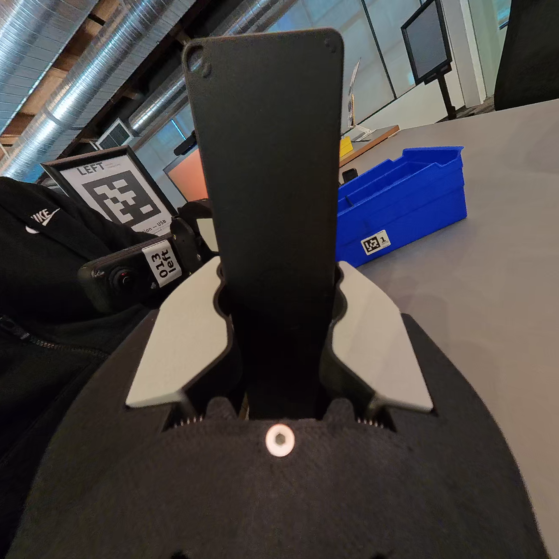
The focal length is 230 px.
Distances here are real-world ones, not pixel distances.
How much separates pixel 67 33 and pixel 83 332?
11.116 feet

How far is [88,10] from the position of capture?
6.737ft

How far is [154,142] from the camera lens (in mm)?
4935

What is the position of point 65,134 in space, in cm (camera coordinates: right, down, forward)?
(-287.4, -194.9, 315.6)

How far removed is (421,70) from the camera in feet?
4.601

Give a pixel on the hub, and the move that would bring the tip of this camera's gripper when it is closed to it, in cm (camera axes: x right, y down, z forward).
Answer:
(269, 166), offset (-0.4, -2.9, -6.3)

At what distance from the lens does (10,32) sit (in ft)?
6.314

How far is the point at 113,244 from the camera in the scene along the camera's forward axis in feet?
1.231

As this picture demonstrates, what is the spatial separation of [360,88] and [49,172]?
202.03 inches

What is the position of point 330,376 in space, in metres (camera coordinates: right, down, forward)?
(0.016, 0.030, 0.073)

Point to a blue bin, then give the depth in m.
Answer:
(408, 211), 0.354 m

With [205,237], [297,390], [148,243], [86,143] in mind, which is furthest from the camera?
[86,143]

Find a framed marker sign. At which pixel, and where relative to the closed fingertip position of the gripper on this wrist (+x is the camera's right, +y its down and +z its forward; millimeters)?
(118, 196), offset (-491, -242, 569)

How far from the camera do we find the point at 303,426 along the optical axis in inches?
2.04

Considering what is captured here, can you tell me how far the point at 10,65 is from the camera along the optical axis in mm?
2094

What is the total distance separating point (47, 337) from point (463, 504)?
0.348m

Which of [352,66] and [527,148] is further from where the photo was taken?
[352,66]

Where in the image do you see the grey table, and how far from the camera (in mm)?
(484, 302), 229 mm

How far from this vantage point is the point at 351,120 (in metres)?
1.981

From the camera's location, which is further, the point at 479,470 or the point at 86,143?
the point at 86,143

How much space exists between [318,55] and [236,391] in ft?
1.098
